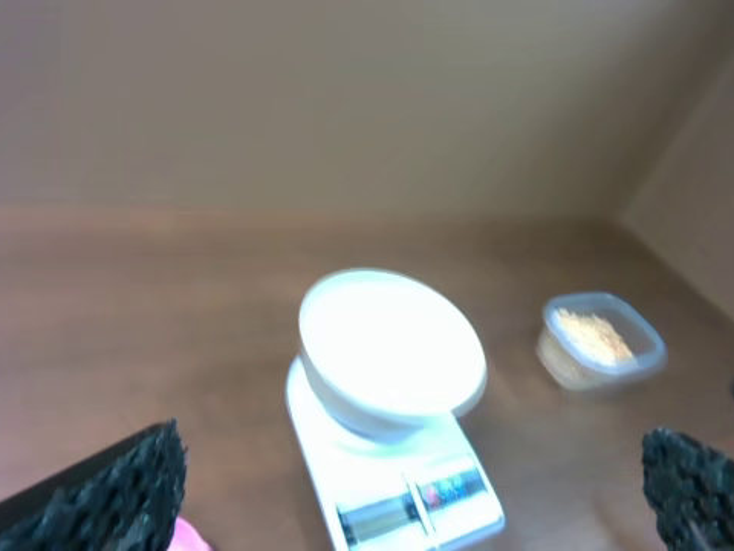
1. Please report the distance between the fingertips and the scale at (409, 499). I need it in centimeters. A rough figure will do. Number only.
35
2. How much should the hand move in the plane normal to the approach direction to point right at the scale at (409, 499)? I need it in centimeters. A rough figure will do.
left: 1, down: 27
